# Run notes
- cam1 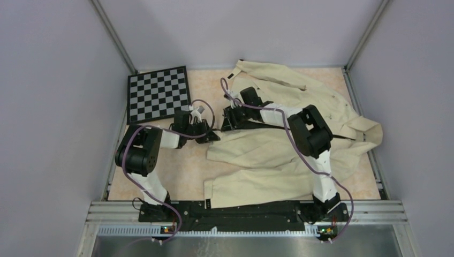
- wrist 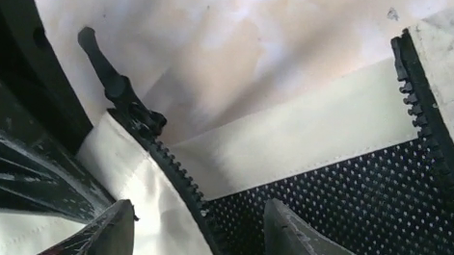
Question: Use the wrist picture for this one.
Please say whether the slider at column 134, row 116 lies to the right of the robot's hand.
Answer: No.

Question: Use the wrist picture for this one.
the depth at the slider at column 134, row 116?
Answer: About 16.5 cm.

